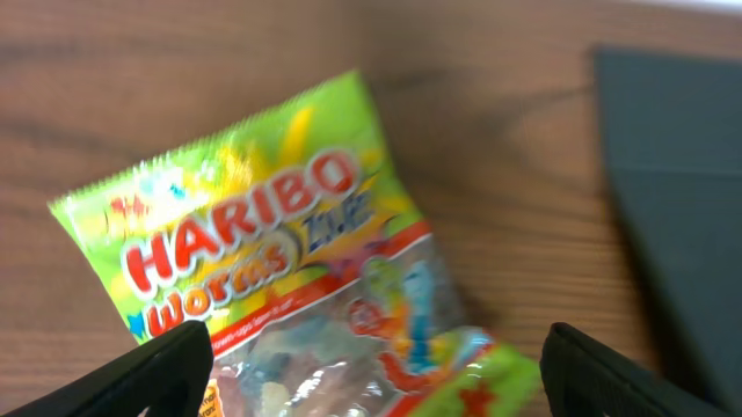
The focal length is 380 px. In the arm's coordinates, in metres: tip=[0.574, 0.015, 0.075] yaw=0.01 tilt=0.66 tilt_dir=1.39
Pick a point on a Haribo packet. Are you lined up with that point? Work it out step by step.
Haribo packet: at (256, 235)
Where the gripper would land if lowered straight down: (349, 318)
Offset right in the image ≈ -0.041 m
Offset up in the image ≈ 0.034 m
Image right, in the arm's axes = (cos(yaw), sin(yaw)) = (cos(0.01), sin(0.01)) = (1.000, 0.010)
Image up, in the arm's axes = (-sin(yaw), cos(yaw)) = (-0.010, 1.000)
Move = offset right × image right + offset up × image up = -0.041 × (1.000, 0.010) + 0.034 × (-0.010, 1.000) = (-0.041, 0.034) m
Goal = tip + move = (0.574, 0.015) + (-0.041, 0.034) = (0.533, 0.049) m
Distance to move = √((-0.041)² + 0.034²) = 0.053 m
Lined up (within 0.02 m)? 0.053 ≥ 0.02, so no
